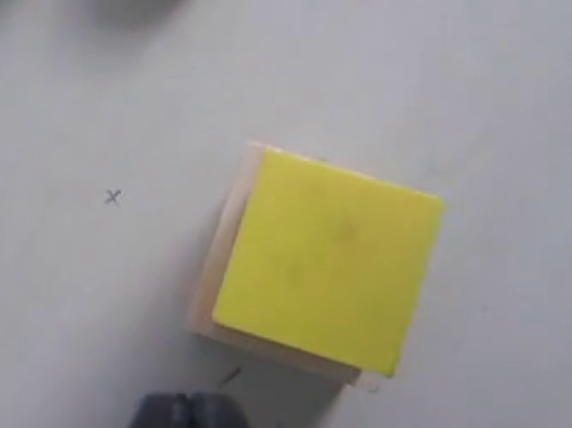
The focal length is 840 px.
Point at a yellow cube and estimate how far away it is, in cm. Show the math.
Pixel: (322, 279)
Edge pixels: (238, 233), (418, 289)
Span in the image = √((418 − 238)² + (289 − 233)²) = 189 px
Physical span ≈ 5.9 cm
Distance from the camera = focal length × physical span ÷ span in the image = 840 × 5.9 ÷ 189 = 26.2 cm
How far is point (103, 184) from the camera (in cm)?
41.8
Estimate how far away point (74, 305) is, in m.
0.41
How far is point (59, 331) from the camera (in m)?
0.41
